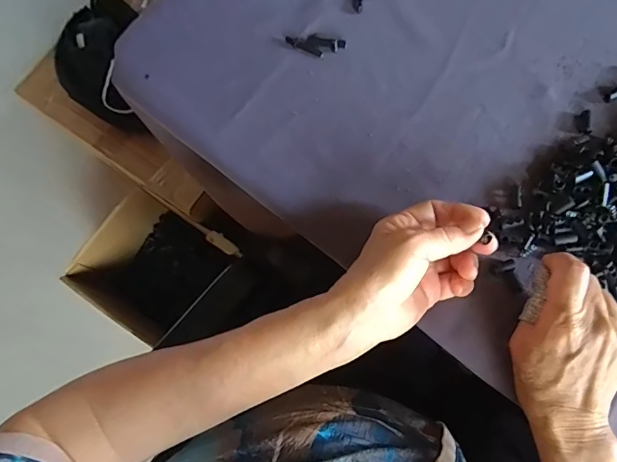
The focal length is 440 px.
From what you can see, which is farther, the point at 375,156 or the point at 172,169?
the point at 172,169

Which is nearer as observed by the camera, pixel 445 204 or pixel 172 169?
pixel 445 204

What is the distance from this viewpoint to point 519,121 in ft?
1.189

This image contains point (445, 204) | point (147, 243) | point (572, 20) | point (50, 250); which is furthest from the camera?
point (50, 250)

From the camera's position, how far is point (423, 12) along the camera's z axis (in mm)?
410

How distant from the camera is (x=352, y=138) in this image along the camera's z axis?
38.2 centimetres

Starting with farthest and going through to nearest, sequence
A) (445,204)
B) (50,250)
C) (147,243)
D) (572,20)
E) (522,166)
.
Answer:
(50,250) > (147,243) > (572,20) > (522,166) > (445,204)

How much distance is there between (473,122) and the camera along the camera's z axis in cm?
36.7

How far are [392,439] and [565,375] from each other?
0.126m

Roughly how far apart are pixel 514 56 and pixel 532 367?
10.61 inches

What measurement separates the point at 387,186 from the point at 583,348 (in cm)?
18.9

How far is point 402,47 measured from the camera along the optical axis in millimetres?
402

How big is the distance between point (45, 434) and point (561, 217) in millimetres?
379

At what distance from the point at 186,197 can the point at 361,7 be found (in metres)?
0.419

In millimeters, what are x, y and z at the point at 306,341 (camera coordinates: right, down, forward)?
(0, 70, 273)

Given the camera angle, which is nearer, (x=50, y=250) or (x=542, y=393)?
(x=542, y=393)

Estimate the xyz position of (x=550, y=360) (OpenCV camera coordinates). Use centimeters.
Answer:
(15.4, 8.2, 25.3)

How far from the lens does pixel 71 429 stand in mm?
271

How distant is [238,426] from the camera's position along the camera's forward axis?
0.321m

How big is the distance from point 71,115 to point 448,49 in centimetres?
64.5

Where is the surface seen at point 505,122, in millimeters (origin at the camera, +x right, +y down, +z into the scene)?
(167, -90, 364)

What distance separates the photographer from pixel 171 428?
0.283 metres

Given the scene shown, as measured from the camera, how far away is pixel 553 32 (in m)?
0.384
